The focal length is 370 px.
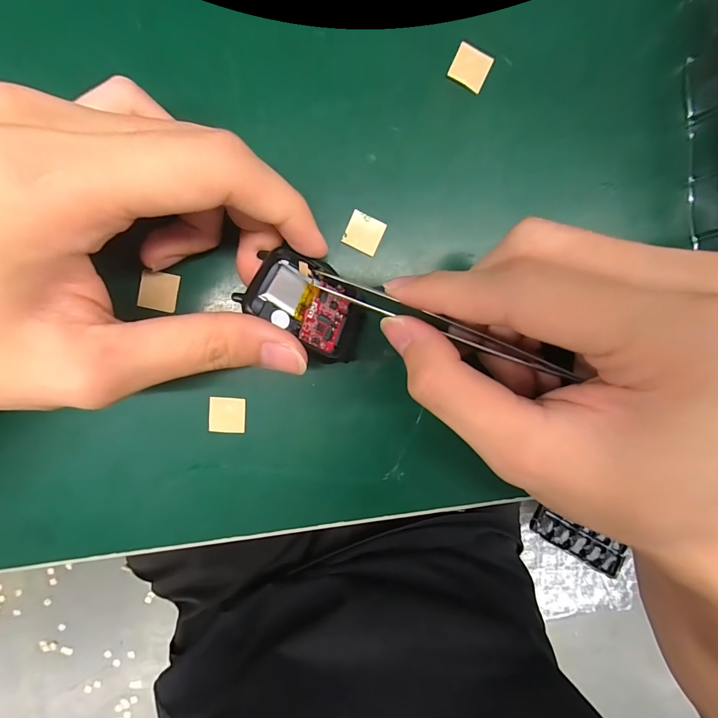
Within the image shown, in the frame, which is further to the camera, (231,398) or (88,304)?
(231,398)

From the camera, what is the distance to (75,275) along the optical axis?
0.101 metres

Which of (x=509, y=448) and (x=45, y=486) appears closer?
(x=509, y=448)

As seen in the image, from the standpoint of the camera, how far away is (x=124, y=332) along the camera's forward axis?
11.0 centimetres

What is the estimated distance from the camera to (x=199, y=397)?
0.159 metres

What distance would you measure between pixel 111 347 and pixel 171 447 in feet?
0.227

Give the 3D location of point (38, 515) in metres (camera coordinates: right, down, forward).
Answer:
(-0.139, 0.068, 0.159)

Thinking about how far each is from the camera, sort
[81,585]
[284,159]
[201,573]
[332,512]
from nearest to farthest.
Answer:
[284,159], [332,512], [201,573], [81,585]

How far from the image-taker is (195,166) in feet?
0.314

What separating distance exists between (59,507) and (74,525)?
0.010 meters

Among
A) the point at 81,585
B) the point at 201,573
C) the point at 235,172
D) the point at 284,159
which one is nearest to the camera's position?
the point at 235,172

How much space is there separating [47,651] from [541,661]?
4.024ft

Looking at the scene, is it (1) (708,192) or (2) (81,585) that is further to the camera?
(2) (81,585)

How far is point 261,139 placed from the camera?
0.146 metres

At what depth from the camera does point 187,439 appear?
6.36 inches

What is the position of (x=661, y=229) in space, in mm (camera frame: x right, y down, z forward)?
(147, -63, 177)

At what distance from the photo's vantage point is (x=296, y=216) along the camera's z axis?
0.123 meters

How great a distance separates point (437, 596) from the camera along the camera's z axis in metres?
0.314

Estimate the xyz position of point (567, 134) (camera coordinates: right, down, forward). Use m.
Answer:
(0.110, -0.118, 0.192)

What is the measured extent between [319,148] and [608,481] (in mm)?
159

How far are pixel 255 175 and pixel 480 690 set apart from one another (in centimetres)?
34.0

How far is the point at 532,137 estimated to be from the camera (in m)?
0.198

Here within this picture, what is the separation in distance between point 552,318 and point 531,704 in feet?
0.938
